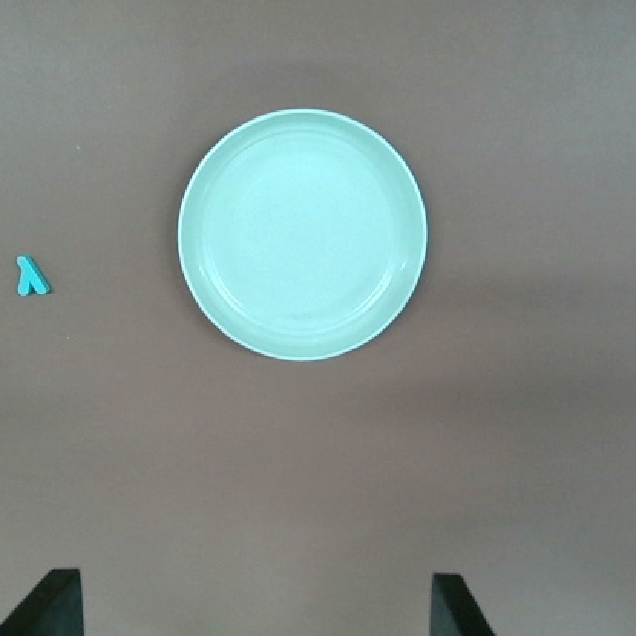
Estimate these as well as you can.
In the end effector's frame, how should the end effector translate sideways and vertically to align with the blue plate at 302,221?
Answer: Move 15 mm to the right and 143 mm up.
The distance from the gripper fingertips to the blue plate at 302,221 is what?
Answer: 371 mm in a straight line.
